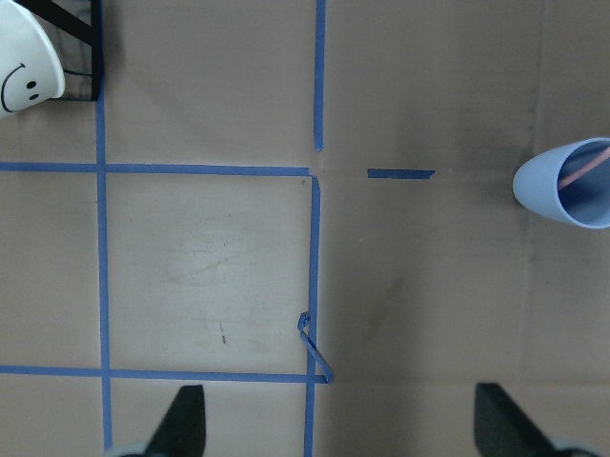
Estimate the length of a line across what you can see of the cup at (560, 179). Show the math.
Real span ≈ 6.7 cm
Endpoints: (560, 147), (560, 222)
Apparent span = 222 - 147 = 75 px
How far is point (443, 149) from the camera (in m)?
0.481
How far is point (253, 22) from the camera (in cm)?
47.0
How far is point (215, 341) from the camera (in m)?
0.510
